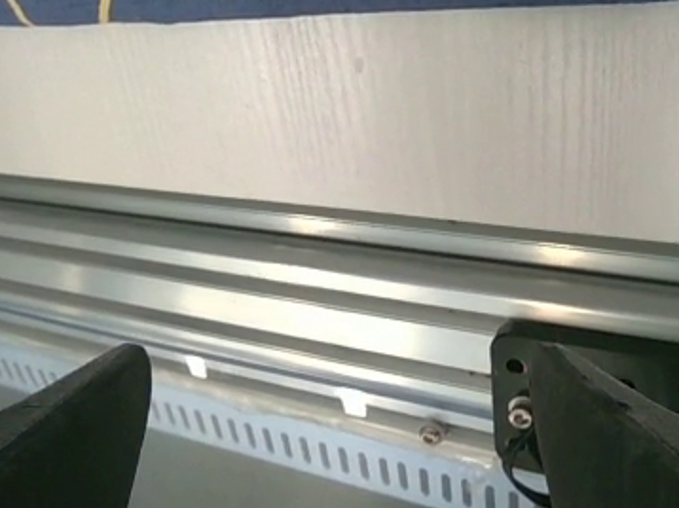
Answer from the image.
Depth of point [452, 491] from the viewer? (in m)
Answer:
0.35m
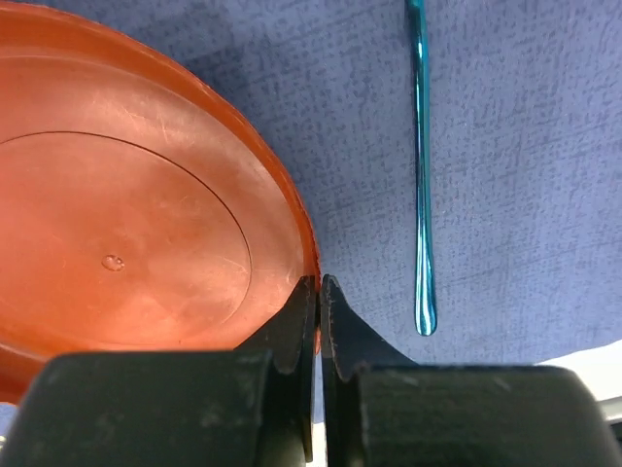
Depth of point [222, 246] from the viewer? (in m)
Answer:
0.14m
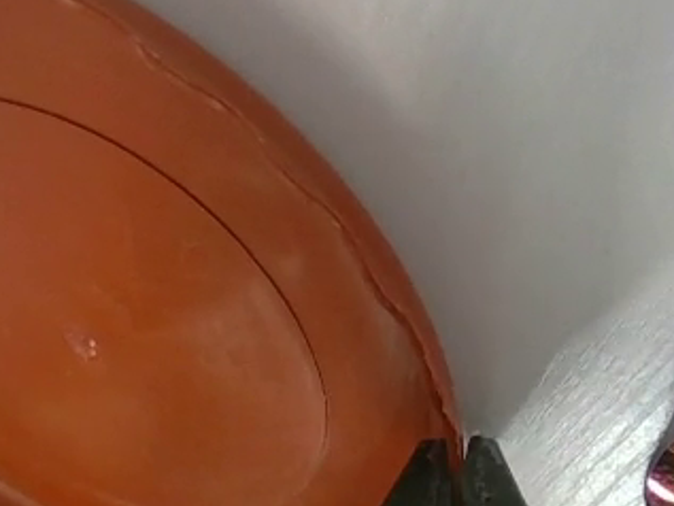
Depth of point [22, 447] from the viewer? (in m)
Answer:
0.18m
